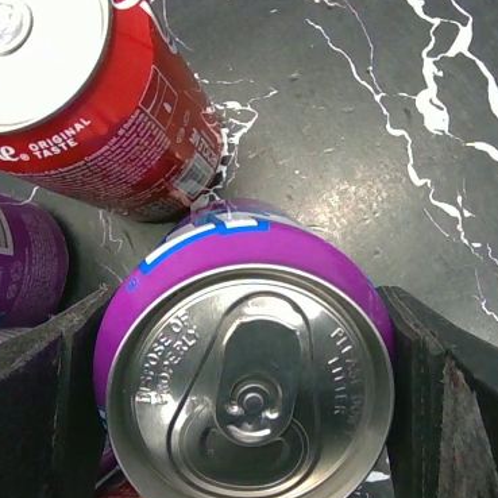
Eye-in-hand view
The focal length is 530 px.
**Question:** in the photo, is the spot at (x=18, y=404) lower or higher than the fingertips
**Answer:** Lower.

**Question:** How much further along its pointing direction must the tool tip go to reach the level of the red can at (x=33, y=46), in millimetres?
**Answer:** Approximately 31 mm.

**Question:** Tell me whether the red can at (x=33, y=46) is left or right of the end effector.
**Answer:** Left.

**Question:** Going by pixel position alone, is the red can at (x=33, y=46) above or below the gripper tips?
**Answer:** Above.

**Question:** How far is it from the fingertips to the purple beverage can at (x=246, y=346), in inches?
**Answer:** Approximately 2.0 in.

